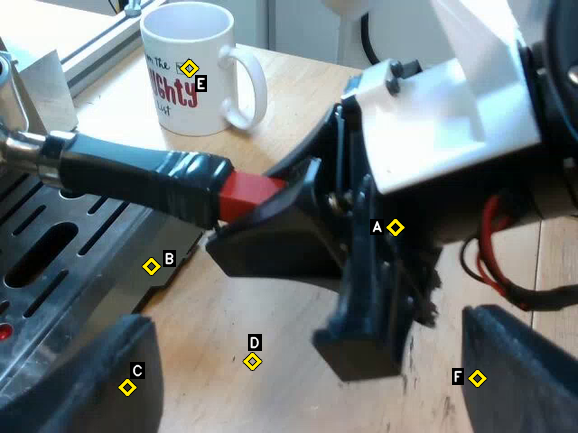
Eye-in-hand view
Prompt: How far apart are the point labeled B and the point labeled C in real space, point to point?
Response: 0.26 meters

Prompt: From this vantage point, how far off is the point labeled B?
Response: 0.35 meters

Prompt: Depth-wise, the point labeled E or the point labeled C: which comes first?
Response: the point labeled C

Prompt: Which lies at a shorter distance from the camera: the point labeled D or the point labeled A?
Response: the point labeled A

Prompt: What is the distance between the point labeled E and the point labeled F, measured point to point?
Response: 0.42 meters

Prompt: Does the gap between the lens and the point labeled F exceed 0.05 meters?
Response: yes

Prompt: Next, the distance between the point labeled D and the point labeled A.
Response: 0.19 meters

